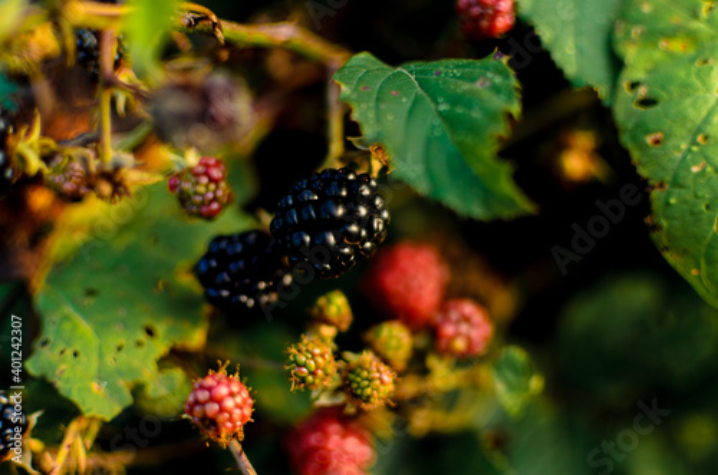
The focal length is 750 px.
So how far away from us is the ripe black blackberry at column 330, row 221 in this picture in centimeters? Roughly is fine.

13 cm.

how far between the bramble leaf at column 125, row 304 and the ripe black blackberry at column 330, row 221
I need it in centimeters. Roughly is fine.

5 cm.

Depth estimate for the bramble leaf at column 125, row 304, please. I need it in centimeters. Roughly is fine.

16 cm.

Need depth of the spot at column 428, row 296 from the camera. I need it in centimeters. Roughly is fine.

18 cm.

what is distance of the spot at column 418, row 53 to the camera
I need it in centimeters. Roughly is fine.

18 cm.

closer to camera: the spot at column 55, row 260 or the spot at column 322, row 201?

The spot at column 322, row 201.

